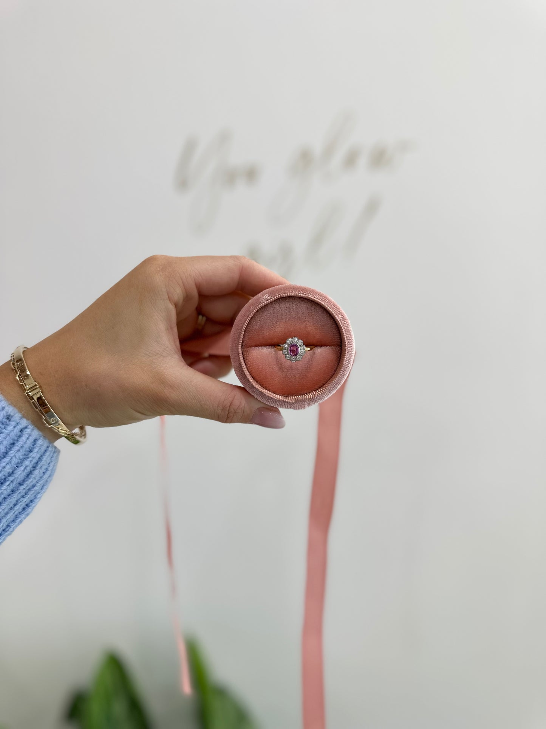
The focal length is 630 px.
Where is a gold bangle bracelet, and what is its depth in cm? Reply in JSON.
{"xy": [42, 401], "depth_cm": 29.4}
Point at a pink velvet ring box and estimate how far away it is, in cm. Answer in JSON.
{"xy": [282, 327], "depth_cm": 26.6}
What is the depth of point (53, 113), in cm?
39.9
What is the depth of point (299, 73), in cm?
37.7
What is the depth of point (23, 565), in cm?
43.3
